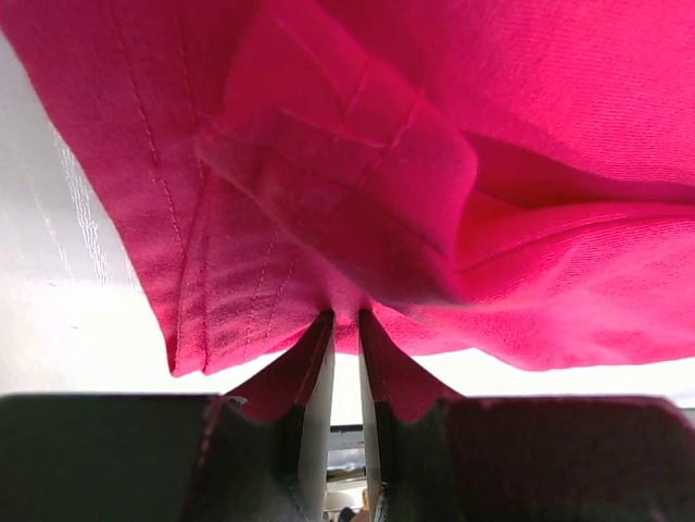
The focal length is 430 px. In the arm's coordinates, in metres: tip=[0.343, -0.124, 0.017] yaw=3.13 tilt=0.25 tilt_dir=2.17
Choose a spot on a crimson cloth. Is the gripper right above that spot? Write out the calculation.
Crimson cloth: pixel (469, 169)
Where the gripper would land: (345, 316)
Offset right in the image ≈ 0.029 m
Offset up in the image ≈ 0.067 m
Image right, in the arm's axes = (cos(yaw), sin(yaw)) = (cos(3.13), sin(3.13)) = (-1.000, 0.012)
Image up, in the arm's axes = (-sin(yaw), cos(yaw)) = (-0.012, -1.000)
Move = offset right × image right + offset up × image up = 0.029 × (-1.000, 0.012) + 0.067 × (-0.012, -1.000) = (-0.030, -0.067) m
New position = tip + move = (0.343, -0.124) + (-0.030, -0.067) = (0.313, -0.191) m
Distance to move = √((-0.030)² + (-0.067)²) = 0.073 m
Lined up (within 0.02 m)? 0.073 ≥ 0.02, so no
